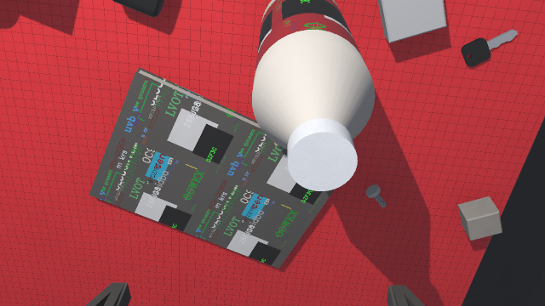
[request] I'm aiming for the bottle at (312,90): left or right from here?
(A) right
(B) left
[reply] (A) right
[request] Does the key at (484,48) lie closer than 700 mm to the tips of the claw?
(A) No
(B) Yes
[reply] (B) Yes
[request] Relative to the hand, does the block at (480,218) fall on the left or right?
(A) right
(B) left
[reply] (A) right
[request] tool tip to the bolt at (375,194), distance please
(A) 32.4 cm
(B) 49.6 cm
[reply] (A) 32.4 cm
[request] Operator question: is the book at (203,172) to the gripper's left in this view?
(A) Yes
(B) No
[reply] (A) Yes
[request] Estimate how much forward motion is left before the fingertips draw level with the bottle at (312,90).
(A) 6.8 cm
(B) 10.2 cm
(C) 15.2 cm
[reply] (B) 10.2 cm
